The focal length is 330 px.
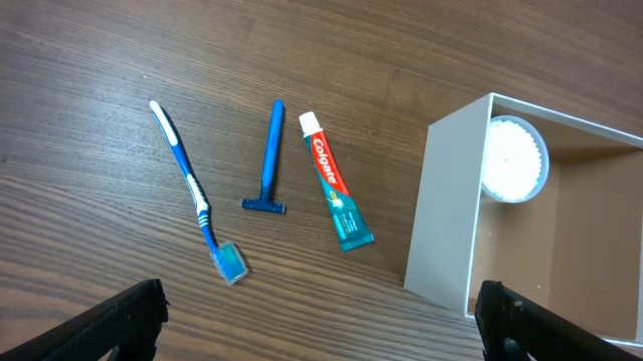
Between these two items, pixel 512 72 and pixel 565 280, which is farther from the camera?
pixel 512 72

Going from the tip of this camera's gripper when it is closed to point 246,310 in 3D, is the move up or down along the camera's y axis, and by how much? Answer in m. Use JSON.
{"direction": "down", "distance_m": 0.090}

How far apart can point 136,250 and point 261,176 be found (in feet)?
0.44

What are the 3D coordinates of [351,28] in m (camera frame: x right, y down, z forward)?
(0.033, -0.173, 0.368)

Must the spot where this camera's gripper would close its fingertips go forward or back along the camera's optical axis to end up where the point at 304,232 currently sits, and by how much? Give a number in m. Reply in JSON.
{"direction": "forward", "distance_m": 0.236}

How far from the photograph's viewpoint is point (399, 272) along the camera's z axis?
346 mm

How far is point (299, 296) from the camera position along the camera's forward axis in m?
0.32

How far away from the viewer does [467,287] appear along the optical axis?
24.9 cm

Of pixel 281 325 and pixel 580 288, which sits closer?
pixel 281 325

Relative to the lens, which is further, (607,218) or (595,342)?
(607,218)

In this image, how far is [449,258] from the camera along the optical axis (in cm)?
27.7

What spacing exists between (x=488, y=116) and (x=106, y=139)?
343 mm

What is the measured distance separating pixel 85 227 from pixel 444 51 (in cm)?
42.3

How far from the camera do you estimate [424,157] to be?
0.36 meters

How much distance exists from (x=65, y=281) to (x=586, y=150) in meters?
0.53

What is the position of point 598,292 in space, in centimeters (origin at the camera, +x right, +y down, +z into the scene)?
(27.8, 11.2, 32.4)

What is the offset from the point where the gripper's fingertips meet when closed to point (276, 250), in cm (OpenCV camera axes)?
(-4.4, 3.5, 22.9)

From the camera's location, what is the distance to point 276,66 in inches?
13.61

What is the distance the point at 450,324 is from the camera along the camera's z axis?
13.79 inches

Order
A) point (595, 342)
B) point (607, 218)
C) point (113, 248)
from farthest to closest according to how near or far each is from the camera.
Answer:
1. point (607, 218)
2. point (113, 248)
3. point (595, 342)

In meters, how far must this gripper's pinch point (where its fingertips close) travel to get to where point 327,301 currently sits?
0.25

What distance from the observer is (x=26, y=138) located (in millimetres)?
293

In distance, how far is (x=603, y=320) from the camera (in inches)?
12.33

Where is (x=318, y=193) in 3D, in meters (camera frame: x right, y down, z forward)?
(-0.003, 0.012, 0.339)

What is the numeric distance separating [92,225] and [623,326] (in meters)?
0.49

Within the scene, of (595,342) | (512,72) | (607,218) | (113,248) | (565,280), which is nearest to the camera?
(595,342)

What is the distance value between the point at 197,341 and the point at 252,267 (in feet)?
0.27
